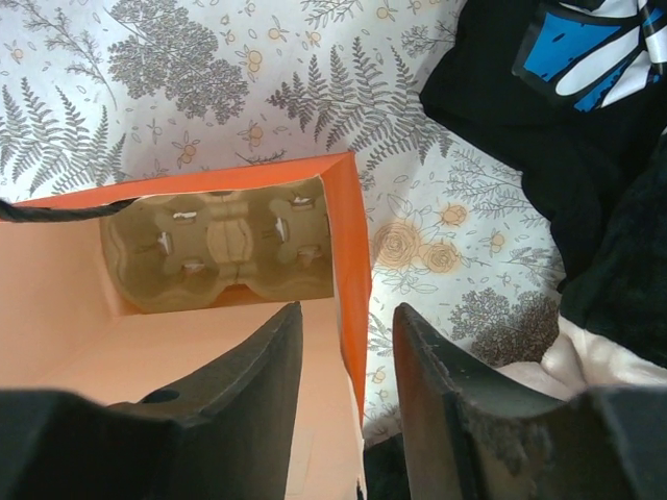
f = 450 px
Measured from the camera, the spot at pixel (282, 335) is 0.110m away.
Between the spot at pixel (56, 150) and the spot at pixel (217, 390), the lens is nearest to the spot at pixel (217, 390).
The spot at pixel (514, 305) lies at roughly 0.401m from the camera.
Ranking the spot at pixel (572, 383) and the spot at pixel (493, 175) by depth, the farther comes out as the spot at pixel (493, 175).
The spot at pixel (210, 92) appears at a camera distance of 0.383m.
